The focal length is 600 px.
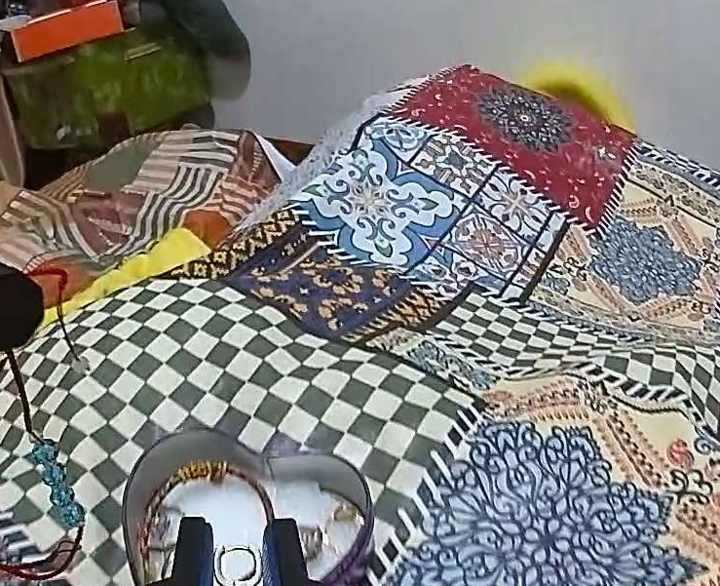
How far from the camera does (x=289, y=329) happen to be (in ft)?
1.109

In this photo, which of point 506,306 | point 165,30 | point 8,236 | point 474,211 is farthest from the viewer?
point 165,30

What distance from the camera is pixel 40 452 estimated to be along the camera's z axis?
0.260 m

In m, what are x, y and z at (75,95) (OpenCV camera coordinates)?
(-0.701, -0.540, 1.383)

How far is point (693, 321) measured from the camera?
1.456 feet

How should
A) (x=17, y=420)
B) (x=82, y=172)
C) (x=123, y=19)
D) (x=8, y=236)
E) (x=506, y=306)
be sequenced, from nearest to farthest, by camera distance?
1. (x=17, y=420)
2. (x=506, y=306)
3. (x=8, y=236)
4. (x=82, y=172)
5. (x=123, y=19)

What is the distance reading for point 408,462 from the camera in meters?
0.263

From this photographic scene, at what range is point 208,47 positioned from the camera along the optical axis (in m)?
1.588

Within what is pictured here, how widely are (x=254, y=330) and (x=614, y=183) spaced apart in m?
0.459

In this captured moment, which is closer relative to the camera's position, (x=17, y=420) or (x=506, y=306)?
(x=17, y=420)

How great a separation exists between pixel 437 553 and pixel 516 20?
4.208 ft

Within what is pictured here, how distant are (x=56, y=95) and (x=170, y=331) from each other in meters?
1.411

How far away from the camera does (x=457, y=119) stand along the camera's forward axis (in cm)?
59.8

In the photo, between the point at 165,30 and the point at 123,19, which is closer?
the point at 123,19

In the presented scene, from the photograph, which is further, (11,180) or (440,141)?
(11,180)

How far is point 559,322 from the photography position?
433mm

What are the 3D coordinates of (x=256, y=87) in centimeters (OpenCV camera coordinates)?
(-27.6, -60.9, 168.5)

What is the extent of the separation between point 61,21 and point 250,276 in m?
1.244

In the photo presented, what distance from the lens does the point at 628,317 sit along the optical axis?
45.3cm

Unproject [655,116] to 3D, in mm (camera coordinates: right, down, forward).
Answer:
(667, -404, 1186)

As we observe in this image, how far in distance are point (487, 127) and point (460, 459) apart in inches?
17.59

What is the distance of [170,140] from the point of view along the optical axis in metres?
1.095

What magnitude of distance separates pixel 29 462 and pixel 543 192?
497 millimetres
